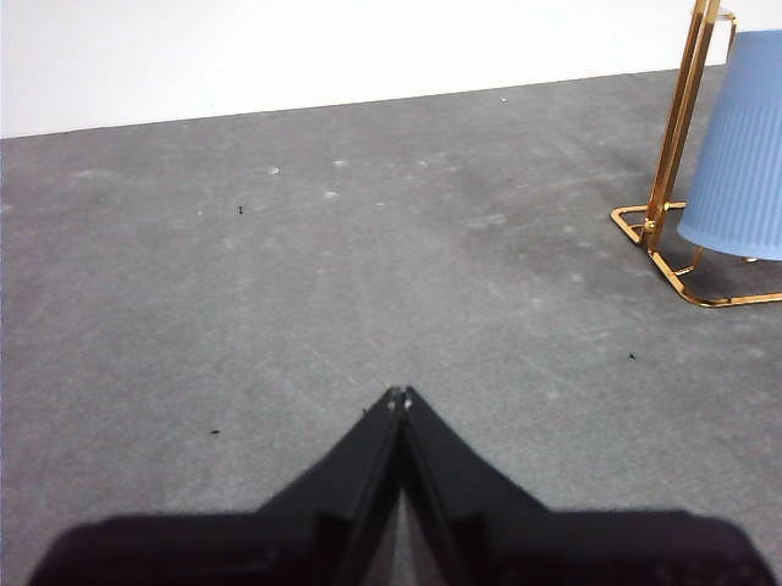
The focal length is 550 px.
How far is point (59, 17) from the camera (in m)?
0.597
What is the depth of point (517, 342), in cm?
31.5
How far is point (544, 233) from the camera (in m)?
0.415
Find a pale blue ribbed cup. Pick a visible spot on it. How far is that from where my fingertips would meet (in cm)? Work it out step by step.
Where the fingertips would meet: pixel (399, 405), depth: about 13.3 cm
Pale blue ribbed cup: pixel (731, 216), depth: about 29.0 cm
Forward = object depth - fingertip depth = 29.0 - 13.3 = 15.7 cm
Right of the fingertips: about 17.2 cm
Down from the fingertips: about -6.7 cm
Total distance = sqrt(forward^2 + right^2 + down^2) = sqrt(15.7^2 + 17.2^2 + (-6.7)^2) = 24.2 cm
